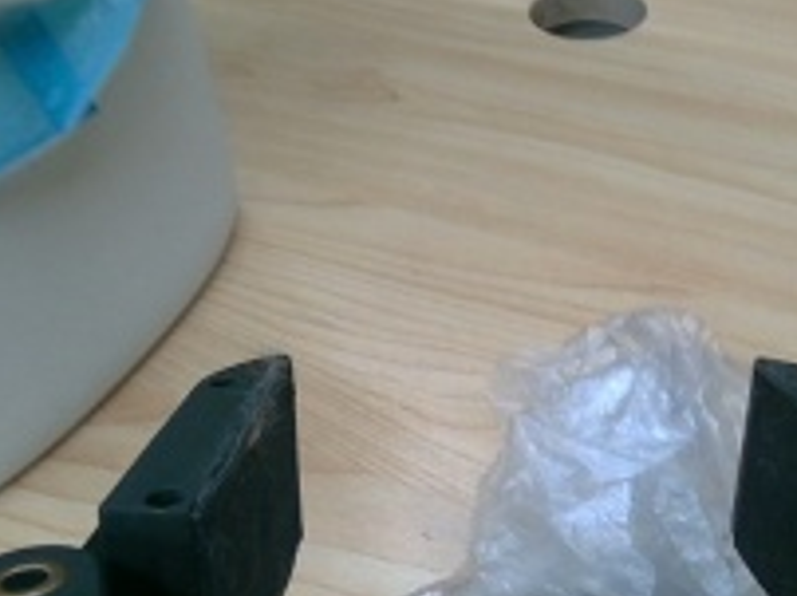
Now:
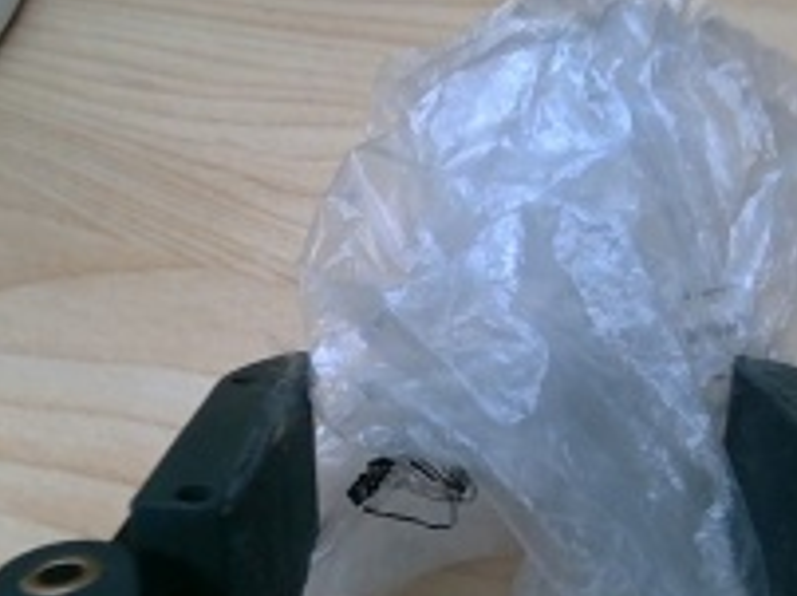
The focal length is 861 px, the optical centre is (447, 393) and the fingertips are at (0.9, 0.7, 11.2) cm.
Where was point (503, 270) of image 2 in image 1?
[621, 516]
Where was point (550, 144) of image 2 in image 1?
[646, 434]
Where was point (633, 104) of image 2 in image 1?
[695, 413]
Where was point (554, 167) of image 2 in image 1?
[652, 451]
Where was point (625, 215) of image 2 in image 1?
[696, 487]
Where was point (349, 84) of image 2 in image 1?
[479, 341]
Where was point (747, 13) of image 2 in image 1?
[773, 315]
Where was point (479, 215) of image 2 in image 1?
[604, 476]
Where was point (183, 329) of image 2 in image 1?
[361, 522]
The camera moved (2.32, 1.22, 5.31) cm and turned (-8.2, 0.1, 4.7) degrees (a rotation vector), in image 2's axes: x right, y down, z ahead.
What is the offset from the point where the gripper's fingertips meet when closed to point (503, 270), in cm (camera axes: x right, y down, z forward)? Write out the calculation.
Same point in image 1: (621, 516)
Lens distortion: small
Corrected for the turn = (621, 516) rotated by (8.2, -0.1, -4.7) degrees = (622, 378)
Disparity in x = 622 − 503 = 119 px
Pixels from centre = 622 − 447 = 175 px
Depth = (focal length × move right − pixels from centre × move ahead) / disparity = (861 × 2.32 − 175 × 5.31) / 119 = (1997.52 − 929.25) / 119 = 1068.27 / 119 = 9.0 cm
Right of the camera = (x − centre x) × depth / focal length = (503 − 447) × 9.0 / 861 = 0.6 cm
Down from the camera = (y − centre y) × depth / focal length = (270 − 393) × 9.0 / 861 = -1.3 cm
From the fingertips = (right, down, depth) − fingertips = (0.6, -1.3, 9.0) − (0.9, 0.7, 11.2) = (-0.3, -2.0, -2.2) cm
Between the fingers? no
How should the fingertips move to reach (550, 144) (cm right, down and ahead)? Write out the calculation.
Same point in image 1: (646, 434)
Lens distortion: small
Corrected for the turn = (646, 434) rotated by (8.2, -0.1, -4.7) degrees = (643, 294)
Disparity in y = 294 − 144 = 150 px
Pixels from centre = 294 − 393 = -99 px
Depth = (focal length × move down − pixels from centre × move ahead) / disparity = (861 × 1.22 − (-99) × 5.31) / 150 = (1050.42 − (-525.69)) / 150 = 1576.11 / 150 = 10.5 cm
Right of the camera = (x − centre x) × depth / focal length = (550 − 447) × 10.5 / 861 = 1.3 cm
Down from the camera = (y − centre y) × depth / focal length = (144 − 393) × 10.5 / 861 = -3.0 cm
From the fingertips = (right, down, depth) − fingertips = (1.3, -3.0, 10.5) − (0.9, 0.7, 11.2) = (0.4, -3.7, -0.7) cm
Between the fingers? no
